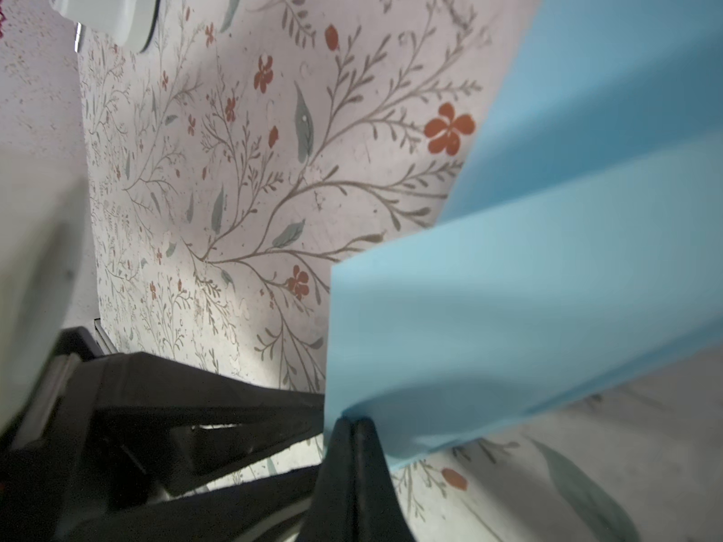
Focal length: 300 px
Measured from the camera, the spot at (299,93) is 0.127 meters away.
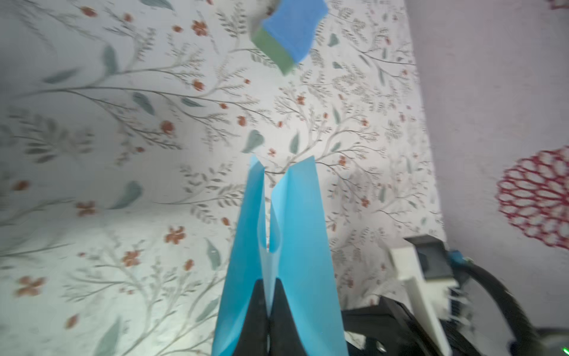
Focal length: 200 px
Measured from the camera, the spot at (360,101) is 0.340 meters away.
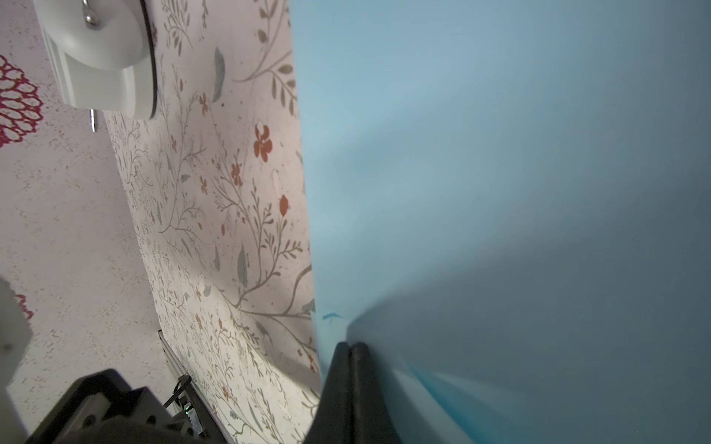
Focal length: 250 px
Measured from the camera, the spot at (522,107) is 0.049 meters away.
